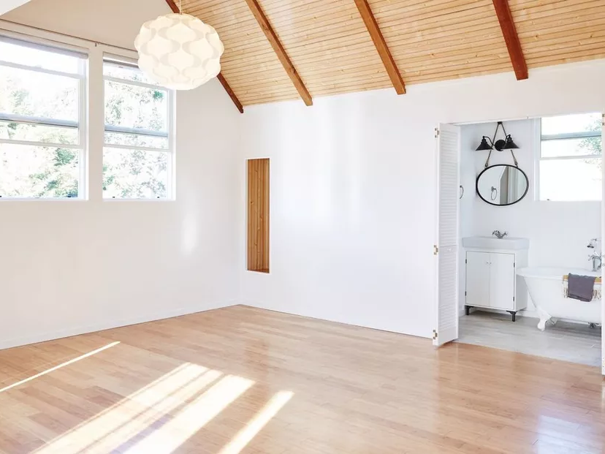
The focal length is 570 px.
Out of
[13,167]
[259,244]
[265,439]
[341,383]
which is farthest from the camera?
[259,244]

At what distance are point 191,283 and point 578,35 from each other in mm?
4978

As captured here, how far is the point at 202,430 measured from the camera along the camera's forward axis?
3.52 m

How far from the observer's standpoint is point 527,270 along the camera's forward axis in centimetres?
653

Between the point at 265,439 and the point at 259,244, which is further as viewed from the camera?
the point at 259,244

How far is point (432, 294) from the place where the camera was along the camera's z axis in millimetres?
5855

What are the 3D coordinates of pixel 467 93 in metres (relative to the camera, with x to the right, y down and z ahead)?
(1.63, -1.31, 5.62)

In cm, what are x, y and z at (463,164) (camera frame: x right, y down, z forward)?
(202, -79, 713)

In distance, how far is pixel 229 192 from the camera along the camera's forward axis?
761 cm

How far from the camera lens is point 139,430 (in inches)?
139

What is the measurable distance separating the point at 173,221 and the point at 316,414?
3.77 meters

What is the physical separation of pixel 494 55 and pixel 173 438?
4175 millimetres

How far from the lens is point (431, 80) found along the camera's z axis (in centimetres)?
582

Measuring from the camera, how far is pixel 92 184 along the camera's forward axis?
6.05 m

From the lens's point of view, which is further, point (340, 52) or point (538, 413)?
point (340, 52)

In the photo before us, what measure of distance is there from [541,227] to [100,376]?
5129 mm

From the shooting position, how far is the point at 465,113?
18.5ft

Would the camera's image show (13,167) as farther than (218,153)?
No

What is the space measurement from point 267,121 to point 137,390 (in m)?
4.12

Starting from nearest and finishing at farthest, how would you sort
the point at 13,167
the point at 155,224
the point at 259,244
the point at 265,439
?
the point at 265,439, the point at 13,167, the point at 155,224, the point at 259,244

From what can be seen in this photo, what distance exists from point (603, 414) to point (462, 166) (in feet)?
12.9

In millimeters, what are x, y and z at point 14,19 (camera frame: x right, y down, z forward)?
(-2658, -1920, 5390)

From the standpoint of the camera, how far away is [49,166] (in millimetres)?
5761
